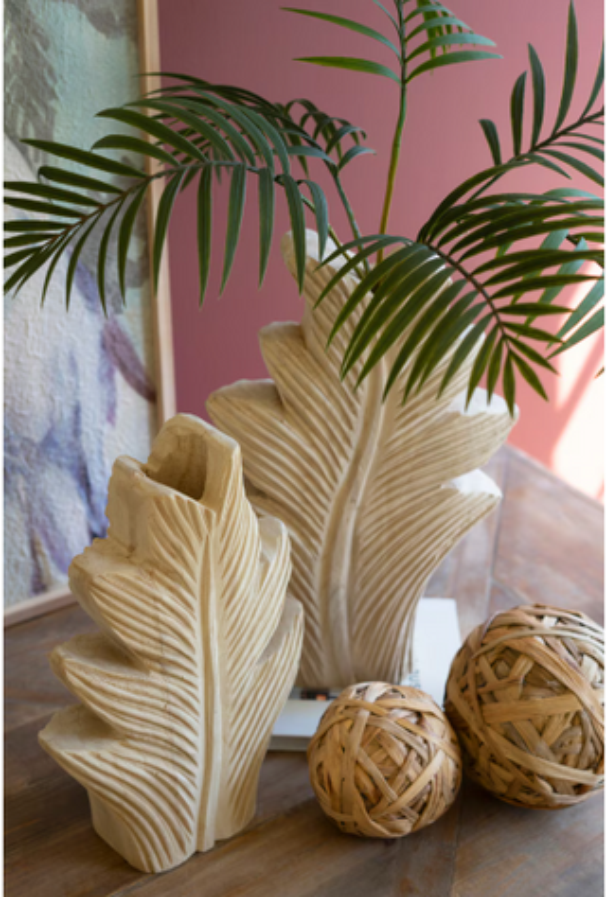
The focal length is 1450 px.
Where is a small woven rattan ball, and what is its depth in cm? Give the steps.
Pixel: (383, 761)
Endpoints: (374, 682), (396, 837)
Size in pixels = √((396 − 374)² + (837 − 682)²) = 157 px
True size ≈ 10.6 cm
Depth = focal length × true size / size in pixels = 1450 × 10.6 / 157 = 97.9 cm
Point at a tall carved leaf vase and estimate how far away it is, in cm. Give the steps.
Pixel: (177, 650)
Endpoints: (154, 869), (199, 422)
Size in pixels = √((199 − 154)² + (869 − 422)²) = 449 px
True size ≈ 29.4 cm
Depth = focal length × true size / size in pixels = 1450 × 29.4 / 449 = 94.9 cm
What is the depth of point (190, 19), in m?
1.212
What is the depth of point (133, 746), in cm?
95.1
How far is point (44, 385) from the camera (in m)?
1.225
